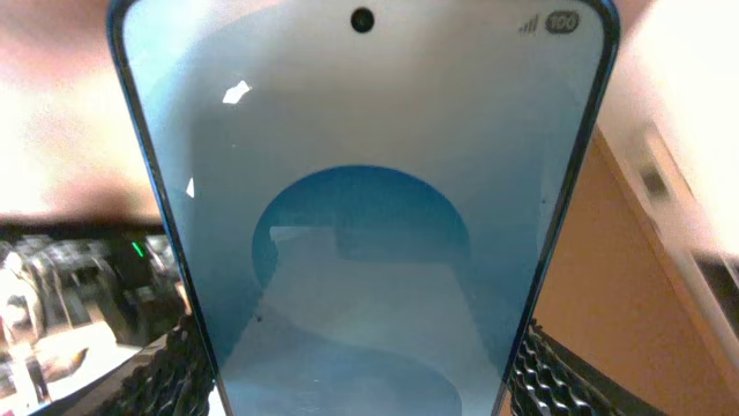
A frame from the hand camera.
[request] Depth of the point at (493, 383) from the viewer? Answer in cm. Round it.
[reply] 9cm
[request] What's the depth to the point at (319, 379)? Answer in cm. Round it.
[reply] 9cm
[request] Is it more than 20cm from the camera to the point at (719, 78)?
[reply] yes
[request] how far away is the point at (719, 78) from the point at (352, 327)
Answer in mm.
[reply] 559mm
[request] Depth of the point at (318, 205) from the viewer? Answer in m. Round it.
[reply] 0.07m
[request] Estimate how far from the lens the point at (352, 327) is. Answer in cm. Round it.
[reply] 8cm
